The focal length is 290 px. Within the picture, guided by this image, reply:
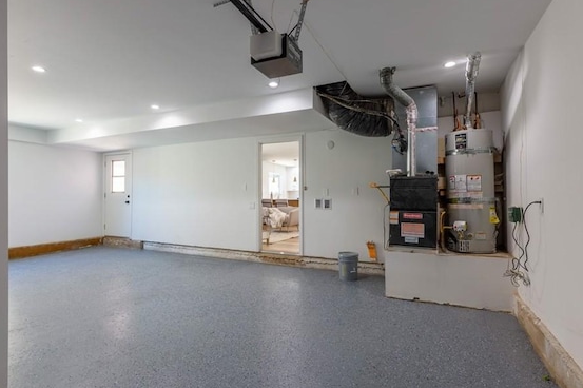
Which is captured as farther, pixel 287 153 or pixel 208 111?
pixel 287 153

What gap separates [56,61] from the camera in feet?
9.27

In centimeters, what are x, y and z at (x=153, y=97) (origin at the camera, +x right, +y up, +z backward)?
(-185, 129, -388)

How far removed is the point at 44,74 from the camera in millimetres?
3117

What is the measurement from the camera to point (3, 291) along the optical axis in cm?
139

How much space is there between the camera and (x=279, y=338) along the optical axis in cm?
231

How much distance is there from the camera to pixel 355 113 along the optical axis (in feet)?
12.1

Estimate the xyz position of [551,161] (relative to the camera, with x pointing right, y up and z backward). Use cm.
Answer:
(174, 22, -196)

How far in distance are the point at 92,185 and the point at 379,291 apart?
22.0 ft

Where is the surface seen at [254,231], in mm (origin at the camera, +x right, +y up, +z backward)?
(-660, -666, -5190)

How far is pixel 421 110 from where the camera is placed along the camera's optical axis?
3.46m

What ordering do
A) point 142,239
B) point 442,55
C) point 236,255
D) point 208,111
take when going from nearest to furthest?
point 442,55, point 208,111, point 236,255, point 142,239

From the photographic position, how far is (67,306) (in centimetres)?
301

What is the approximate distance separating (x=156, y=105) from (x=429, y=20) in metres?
3.64

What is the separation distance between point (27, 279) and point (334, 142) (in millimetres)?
4766

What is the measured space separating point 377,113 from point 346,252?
1.98 meters

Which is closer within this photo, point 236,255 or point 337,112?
point 337,112

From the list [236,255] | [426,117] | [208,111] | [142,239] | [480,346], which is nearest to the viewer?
[480,346]

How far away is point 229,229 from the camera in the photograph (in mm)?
5423

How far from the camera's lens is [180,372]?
6.14 ft

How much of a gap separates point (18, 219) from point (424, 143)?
710 centimetres

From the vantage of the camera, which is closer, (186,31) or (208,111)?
(186,31)

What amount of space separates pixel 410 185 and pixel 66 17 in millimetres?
3421
